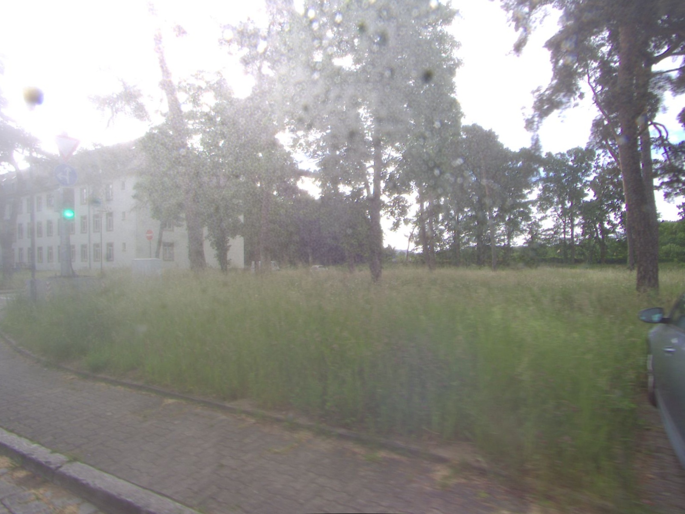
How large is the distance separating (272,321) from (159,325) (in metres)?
1.99

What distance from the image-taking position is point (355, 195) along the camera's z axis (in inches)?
779

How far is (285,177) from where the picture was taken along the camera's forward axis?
20674mm

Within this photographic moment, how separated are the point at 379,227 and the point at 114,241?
42491 mm

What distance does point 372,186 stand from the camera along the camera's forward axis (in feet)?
73.9

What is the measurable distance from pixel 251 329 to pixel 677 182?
907 cm

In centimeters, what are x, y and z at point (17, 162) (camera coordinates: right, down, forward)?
(-2043, -574, 2713)

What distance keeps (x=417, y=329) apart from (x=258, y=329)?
180 centimetres

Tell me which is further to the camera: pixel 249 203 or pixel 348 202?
pixel 249 203

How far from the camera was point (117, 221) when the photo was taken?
167 ft

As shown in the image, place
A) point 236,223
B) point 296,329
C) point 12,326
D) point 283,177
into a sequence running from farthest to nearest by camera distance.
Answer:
point 236,223 > point 283,177 > point 12,326 > point 296,329

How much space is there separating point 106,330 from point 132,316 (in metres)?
0.45

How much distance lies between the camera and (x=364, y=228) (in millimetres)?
22904

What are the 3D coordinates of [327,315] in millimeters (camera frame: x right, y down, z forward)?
(-147, 578, 4271)

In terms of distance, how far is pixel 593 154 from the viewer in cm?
604

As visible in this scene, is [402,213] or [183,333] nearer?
[183,333]

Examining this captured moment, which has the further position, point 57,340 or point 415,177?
point 415,177

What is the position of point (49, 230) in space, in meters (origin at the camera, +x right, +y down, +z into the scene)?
(-41.01, -3.56, 60.01)

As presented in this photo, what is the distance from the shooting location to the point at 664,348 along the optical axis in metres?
3.80

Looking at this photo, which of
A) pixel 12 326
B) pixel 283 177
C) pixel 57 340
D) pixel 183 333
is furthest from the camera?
pixel 283 177

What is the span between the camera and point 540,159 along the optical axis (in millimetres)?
7646

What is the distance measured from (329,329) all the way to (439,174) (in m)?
16.2

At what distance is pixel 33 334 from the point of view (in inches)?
281
